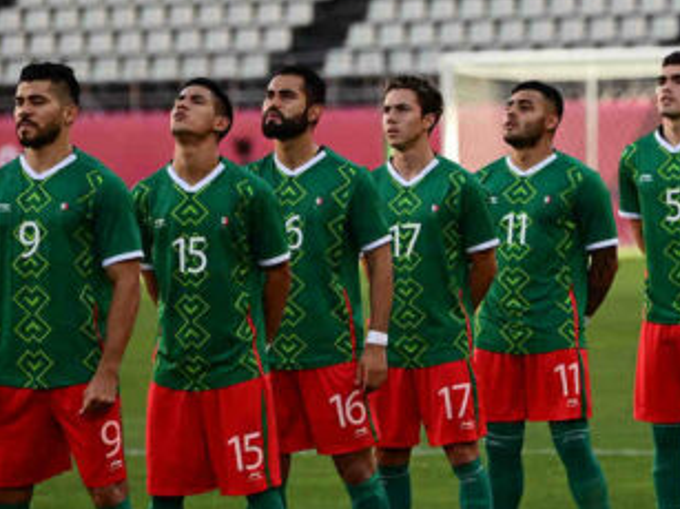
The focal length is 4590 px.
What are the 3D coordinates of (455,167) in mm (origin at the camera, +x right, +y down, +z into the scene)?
(416, -317, 16592)

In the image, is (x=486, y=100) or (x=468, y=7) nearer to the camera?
(x=486, y=100)

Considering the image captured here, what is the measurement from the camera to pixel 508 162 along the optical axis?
1757cm

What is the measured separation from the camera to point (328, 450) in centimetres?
1564

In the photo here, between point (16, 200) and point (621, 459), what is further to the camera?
point (621, 459)

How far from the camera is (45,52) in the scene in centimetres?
7112

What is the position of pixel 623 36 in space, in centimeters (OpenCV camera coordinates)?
(415, -320, 6716)

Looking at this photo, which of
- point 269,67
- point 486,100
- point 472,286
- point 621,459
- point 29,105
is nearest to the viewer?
point 29,105

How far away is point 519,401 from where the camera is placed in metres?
17.0

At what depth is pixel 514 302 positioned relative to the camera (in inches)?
674

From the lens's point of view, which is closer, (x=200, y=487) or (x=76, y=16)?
(x=200, y=487)

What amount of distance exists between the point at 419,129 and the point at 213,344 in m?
2.08

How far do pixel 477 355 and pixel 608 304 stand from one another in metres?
27.9

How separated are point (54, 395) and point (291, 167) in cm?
220

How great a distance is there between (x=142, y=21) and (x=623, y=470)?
47635mm

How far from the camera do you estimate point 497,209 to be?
1737 cm

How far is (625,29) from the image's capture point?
221ft

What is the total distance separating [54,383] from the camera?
1401cm

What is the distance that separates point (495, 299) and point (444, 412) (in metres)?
1.01

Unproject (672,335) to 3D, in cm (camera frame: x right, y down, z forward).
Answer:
(127, 31, 1753)

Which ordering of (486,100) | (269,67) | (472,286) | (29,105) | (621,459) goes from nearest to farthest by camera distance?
(29,105), (472,286), (621,459), (486,100), (269,67)

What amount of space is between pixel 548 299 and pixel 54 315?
344 centimetres

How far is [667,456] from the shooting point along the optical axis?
17.8m
